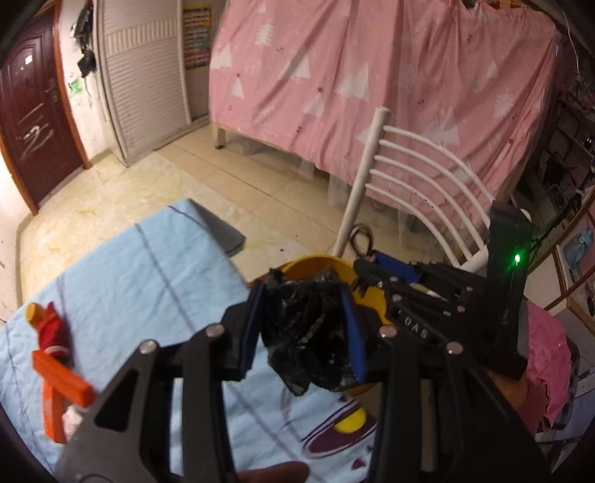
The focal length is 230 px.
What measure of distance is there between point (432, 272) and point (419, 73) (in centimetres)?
112.1

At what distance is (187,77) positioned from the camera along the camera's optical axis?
1581 mm

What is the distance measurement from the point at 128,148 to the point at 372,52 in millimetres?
1971

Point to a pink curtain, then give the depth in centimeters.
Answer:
(372, 74), 88.4 centimeters

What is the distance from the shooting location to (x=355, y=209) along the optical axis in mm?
552

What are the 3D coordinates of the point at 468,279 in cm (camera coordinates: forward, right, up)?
(17.1, 15.7, -4.2)

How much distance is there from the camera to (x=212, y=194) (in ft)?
4.618

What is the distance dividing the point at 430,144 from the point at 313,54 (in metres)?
1.027

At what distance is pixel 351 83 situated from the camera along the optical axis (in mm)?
971

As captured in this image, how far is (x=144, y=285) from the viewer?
21.3 cm

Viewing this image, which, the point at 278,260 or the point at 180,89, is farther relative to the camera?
the point at 180,89

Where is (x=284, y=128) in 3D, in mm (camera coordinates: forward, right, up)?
(1281, -97, 644)

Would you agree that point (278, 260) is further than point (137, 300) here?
Yes

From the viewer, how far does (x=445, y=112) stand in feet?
2.795

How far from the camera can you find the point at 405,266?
7.97 inches

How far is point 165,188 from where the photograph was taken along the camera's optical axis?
4.625 feet

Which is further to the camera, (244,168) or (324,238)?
(244,168)

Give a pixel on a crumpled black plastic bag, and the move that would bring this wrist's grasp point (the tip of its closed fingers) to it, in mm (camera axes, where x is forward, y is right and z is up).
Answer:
[309,342], offset (-42, 4, -10)

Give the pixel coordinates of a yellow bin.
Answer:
(316, 266)

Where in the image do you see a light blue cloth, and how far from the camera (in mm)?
[149, 268], 227 mm

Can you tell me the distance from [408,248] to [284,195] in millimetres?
837
